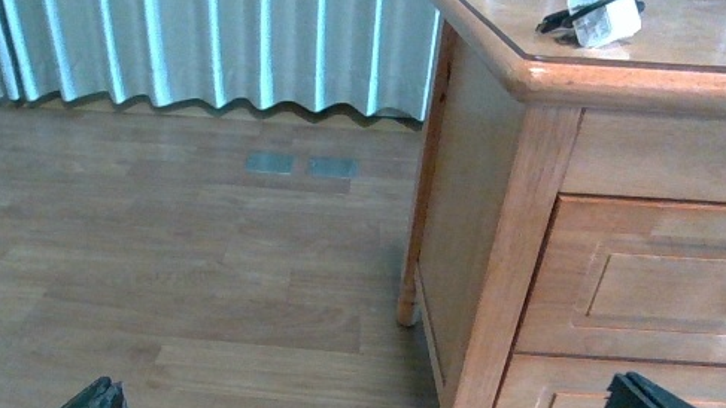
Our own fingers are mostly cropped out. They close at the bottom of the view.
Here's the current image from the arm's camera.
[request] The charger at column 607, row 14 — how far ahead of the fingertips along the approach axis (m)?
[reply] 0.338 m
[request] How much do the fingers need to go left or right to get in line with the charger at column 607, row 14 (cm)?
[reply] 18.7 cm right
